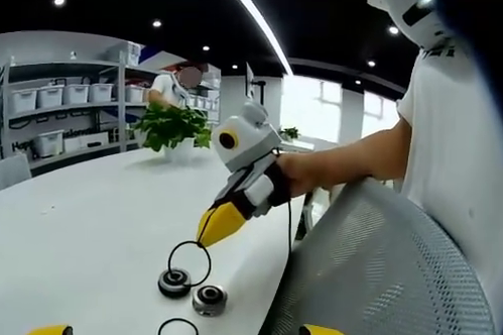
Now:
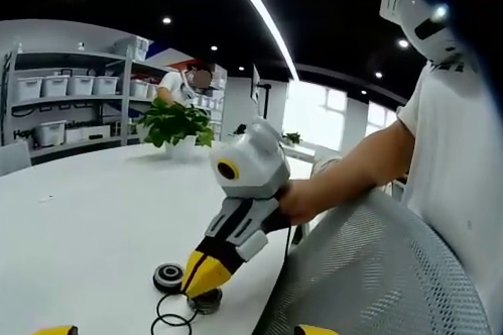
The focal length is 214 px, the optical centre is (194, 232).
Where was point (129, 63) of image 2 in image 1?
[122, 68]
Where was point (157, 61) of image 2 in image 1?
[151, 64]
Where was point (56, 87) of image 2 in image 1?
[52, 97]
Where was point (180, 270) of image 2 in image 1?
[185, 274]
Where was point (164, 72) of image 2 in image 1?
[156, 74]
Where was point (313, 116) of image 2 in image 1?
[310, 110]
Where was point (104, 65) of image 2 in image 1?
[98, 72]
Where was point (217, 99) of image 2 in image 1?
[212, 99]
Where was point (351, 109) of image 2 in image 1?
[346, 100]
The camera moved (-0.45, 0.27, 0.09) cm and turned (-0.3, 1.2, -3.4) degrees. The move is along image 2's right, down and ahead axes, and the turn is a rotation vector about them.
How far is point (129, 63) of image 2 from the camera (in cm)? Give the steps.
Match in image 1: (122, 68)
Lens distortion: too large to triangulate
Depth by eye ≈ 198.3 cm
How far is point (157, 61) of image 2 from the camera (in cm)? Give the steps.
Match in image 1: (151, 64)
Lens distortion: too large to triangulate
Depth by eye ≈ 285.9 cm
